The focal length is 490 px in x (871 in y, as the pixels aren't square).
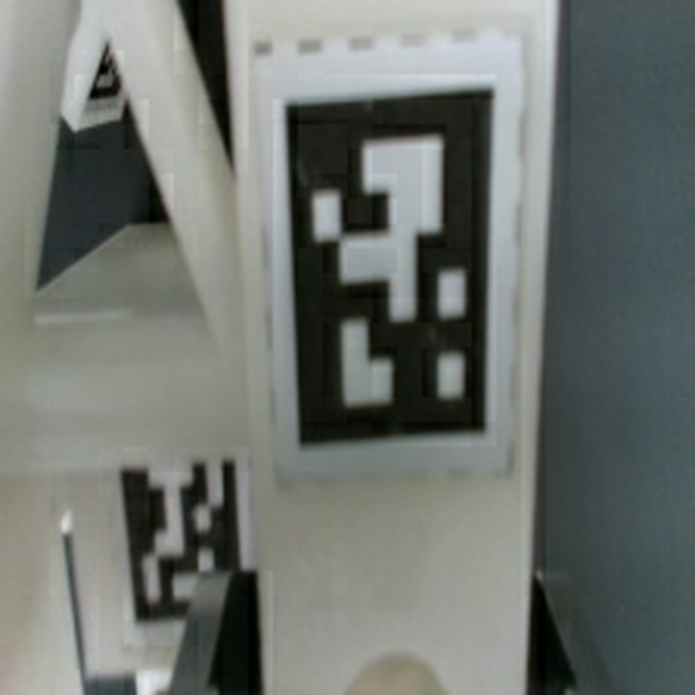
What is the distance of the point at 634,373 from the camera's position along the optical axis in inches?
7.61

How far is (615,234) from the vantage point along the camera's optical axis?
184 millimetres

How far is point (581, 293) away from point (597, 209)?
1.8cm

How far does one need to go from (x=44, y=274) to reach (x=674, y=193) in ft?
0.77

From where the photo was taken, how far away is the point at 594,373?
0.634 ft

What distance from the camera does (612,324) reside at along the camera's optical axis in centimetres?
19.0

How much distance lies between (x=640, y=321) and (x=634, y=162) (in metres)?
0.04

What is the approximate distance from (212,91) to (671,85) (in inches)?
6.42

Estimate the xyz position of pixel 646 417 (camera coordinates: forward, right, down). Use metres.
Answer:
(0.196, 0.117, 0.017)

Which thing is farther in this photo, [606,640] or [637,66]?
[606,640]

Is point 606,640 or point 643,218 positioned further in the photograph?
point 606,640

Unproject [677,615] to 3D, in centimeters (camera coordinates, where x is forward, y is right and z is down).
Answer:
(21.1, 14.0, 6.6)

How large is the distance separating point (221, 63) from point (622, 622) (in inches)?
8.13

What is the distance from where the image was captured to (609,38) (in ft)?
0.57

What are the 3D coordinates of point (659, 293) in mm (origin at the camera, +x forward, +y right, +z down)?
(188, 117, -10)

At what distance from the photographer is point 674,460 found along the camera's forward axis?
0.654ft

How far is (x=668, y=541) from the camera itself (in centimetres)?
20.5

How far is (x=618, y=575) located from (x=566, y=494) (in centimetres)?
3.3

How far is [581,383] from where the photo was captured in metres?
0.19

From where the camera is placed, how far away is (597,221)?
18.4cm
